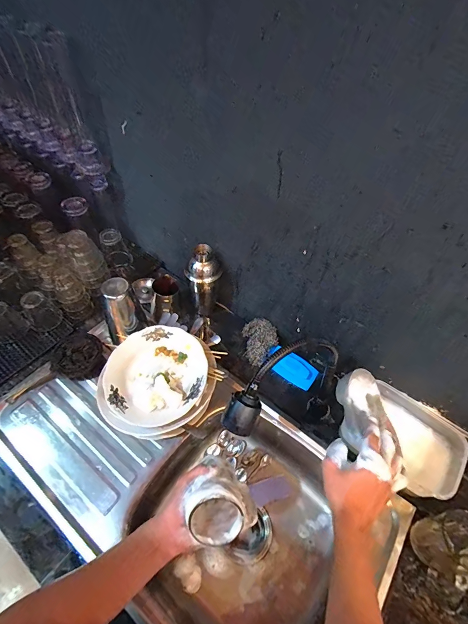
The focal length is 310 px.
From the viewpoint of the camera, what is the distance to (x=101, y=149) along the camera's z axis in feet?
2.396

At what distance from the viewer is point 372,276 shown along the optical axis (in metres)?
0.496

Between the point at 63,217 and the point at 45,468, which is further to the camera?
the point at 63,217

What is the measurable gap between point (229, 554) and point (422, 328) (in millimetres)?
556

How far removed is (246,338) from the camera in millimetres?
742

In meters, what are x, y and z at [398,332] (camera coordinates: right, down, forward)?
(0.279, 0.035, 0.527)

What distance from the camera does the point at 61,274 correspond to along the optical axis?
2.247ft

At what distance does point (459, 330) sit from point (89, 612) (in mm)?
601

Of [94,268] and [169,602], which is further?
[94,268]

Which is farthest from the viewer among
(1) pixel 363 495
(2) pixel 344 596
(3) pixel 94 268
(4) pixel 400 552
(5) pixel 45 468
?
(3) pixel 94 268

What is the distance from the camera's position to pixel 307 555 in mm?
611

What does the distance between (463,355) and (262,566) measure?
0.529 m

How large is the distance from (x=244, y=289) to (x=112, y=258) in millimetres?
358

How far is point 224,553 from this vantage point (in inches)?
23.98

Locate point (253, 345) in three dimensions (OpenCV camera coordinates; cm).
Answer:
(4.6, 7.8, 72.9)

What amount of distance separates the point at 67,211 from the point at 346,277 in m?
0.667

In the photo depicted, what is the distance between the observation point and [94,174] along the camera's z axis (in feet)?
2.489

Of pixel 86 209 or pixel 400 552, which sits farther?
pixel 86 209

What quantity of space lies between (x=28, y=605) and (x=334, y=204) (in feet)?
2.049

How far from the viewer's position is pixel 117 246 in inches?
31.85

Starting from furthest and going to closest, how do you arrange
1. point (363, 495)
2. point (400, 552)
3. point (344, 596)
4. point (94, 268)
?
point (94, 268) > point (400, 552) > point (363, 495) > point (344, 596)

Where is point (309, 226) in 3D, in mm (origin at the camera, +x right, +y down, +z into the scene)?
(125, -142, 518)

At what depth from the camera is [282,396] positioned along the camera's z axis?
684 mm
